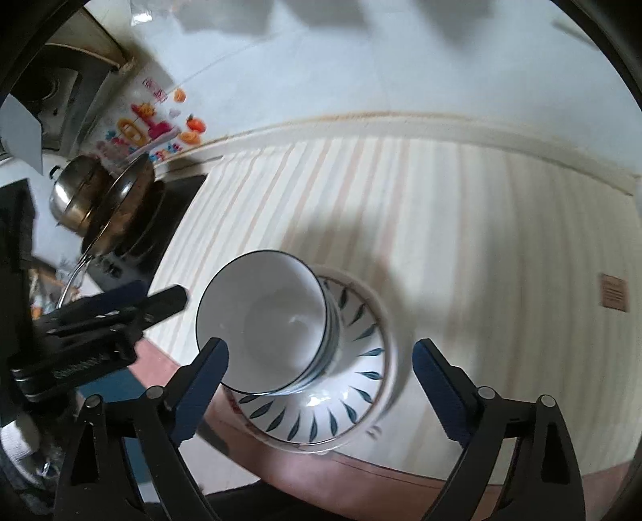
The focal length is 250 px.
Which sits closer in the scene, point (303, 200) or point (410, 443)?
point (410, 443)

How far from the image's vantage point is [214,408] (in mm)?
291

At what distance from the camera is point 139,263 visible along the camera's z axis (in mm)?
505

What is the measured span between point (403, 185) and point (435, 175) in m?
0.054

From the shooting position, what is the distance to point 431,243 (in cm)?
28.2

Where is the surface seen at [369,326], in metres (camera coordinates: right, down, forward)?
(0.048, 0.051, 0.233)

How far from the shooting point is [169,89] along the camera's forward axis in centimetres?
35.4

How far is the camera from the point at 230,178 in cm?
48.9

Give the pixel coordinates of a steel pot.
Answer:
(76, 192)

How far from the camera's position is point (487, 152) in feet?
0.980

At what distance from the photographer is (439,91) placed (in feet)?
0.870

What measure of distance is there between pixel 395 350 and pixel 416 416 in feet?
0.281

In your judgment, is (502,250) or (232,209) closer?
(502,250)

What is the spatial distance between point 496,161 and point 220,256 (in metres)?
0.487

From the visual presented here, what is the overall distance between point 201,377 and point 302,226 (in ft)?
0.982

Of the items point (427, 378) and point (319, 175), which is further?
point (319, 175)

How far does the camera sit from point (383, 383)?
202 millimetres

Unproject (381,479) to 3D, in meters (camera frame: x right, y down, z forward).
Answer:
(0.066, 0.224, 0.192)
